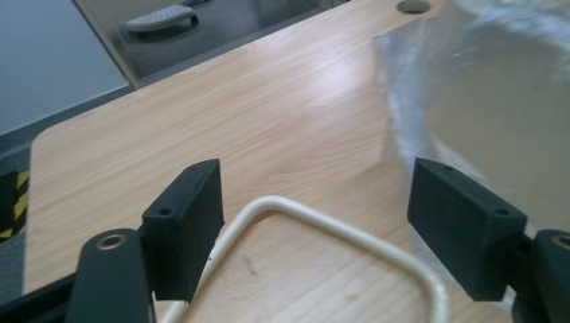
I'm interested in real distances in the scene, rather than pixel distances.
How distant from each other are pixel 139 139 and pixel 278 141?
16.3 centimetres

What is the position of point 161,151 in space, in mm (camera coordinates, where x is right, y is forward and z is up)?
(-134, 314, 11)

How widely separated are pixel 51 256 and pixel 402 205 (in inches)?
11.91

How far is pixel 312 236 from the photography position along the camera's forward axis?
0.761 feet

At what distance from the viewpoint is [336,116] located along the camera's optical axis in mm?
312

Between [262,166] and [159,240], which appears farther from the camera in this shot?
[262,166]

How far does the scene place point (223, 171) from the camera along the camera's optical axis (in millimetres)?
286

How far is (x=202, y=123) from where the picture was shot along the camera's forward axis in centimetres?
33.4

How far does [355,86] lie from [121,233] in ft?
1.037

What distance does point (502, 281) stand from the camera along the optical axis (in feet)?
0.231

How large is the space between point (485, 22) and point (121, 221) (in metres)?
0.299

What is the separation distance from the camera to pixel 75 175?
1.012ft

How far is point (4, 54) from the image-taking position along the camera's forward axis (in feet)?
3.468

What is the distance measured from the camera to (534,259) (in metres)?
0.060

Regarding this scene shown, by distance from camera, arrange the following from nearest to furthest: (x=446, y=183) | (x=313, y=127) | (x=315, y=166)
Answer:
1. (x=446, y=183)
2. (x=315, y=166)
3. (x=313, y=127)

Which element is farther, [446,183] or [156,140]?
[156,140]

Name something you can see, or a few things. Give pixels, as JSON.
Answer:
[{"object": "bag", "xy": [484, 101]}]

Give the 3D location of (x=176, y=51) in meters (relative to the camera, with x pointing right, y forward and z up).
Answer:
(-0.604, 1.606, 0.604)
